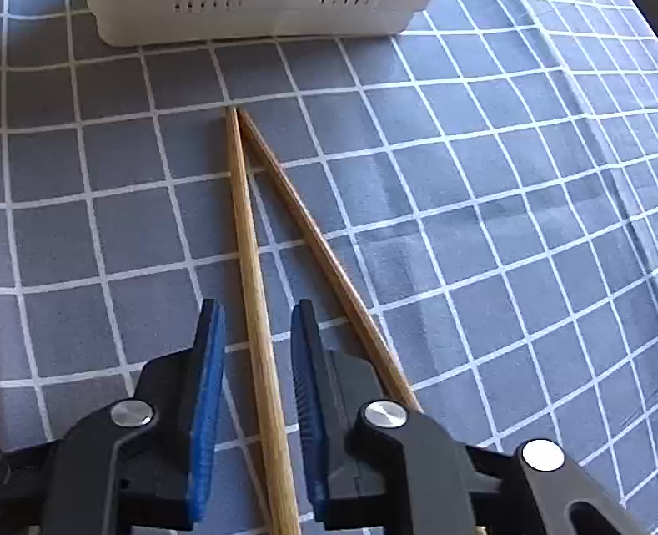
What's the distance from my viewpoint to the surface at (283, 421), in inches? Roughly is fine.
6 in
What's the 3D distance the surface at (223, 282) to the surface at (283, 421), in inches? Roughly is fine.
2 in
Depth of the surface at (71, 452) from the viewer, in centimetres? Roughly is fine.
7 cm
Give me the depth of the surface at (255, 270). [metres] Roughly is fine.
0.15 m
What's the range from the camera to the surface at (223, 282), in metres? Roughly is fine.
0.15 m
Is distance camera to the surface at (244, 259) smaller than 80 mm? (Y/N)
N
